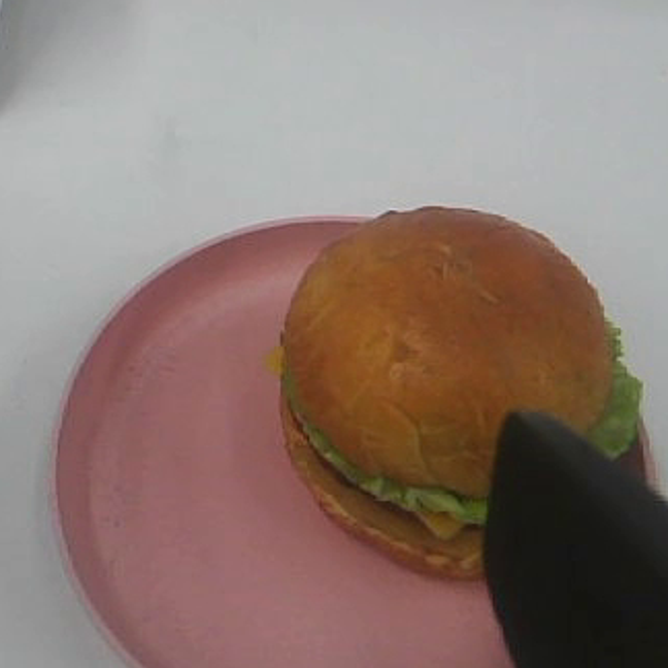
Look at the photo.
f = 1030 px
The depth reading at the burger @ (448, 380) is 305 mm.
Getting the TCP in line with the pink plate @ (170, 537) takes 4 mm left and 168 mm down.
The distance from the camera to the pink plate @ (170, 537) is 368 mm.
